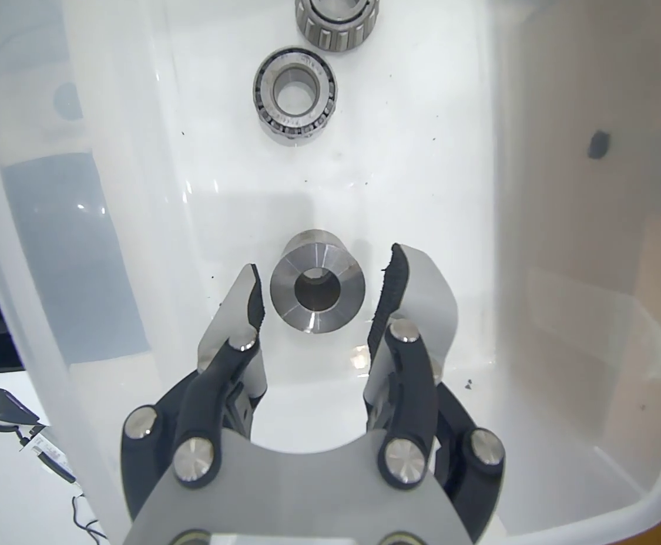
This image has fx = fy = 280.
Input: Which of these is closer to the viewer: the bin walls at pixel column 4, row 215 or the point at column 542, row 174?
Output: bin walls at pixel column 4, row 215
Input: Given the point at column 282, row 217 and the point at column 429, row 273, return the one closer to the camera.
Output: point at column 429, row 273
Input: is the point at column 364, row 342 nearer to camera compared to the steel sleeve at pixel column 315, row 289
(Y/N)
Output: N
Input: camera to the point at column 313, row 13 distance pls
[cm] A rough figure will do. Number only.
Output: 12
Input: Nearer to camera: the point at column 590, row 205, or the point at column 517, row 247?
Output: point at column 590, row 205
